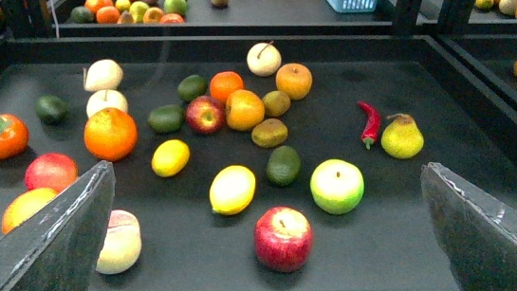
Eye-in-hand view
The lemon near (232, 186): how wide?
7.0 cm

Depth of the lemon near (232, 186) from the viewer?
58.4 cm

